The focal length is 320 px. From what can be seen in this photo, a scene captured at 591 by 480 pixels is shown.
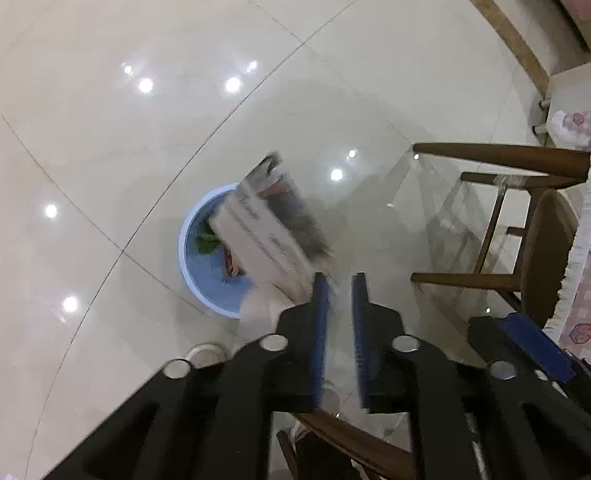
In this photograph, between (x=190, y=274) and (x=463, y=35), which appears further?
(x=463, y=35)

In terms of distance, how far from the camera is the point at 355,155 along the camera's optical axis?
902 mm

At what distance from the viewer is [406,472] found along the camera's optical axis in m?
0.358

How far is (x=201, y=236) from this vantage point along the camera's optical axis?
69.9cm

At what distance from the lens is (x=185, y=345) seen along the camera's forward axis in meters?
0.778

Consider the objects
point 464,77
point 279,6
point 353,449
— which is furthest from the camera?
point 464,77

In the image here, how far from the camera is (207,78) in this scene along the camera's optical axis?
2.501 feet

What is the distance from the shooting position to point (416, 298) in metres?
0.991

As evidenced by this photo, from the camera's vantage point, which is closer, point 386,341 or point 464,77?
point 386,341

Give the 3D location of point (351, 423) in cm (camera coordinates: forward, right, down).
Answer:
(94.0, 16.6, 63.4)

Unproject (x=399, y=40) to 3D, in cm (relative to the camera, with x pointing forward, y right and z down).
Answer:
(94.2, 36.2, -72.7)

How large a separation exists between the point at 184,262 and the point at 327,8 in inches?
36.24

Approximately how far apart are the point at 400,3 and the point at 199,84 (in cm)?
86.6

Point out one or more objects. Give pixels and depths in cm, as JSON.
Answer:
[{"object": "light blue bin", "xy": [206, 270], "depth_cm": 73.6}]

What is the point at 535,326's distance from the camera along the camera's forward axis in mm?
145

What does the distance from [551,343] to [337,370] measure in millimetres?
850

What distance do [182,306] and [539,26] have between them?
2614mm

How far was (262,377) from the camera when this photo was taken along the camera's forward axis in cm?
7.0
